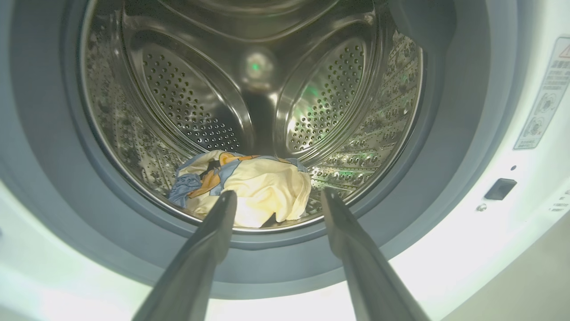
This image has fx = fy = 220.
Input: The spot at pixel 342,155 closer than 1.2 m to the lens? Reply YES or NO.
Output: YES
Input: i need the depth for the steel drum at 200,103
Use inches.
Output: Measured from the camera, the steel drum at 200,103 is 18.6 in away.
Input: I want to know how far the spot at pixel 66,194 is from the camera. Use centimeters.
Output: The distance between the lens and the spot at pixel 66,194 is 13.6 cm.
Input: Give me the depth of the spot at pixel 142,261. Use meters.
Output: From the lens, the spot at pixel 142,261 is about 0.180 m away.
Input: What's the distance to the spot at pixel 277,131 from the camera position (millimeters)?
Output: The spot at pixel 277,131 is at a depth of 519 mm.
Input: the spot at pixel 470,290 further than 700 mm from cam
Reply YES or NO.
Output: NO
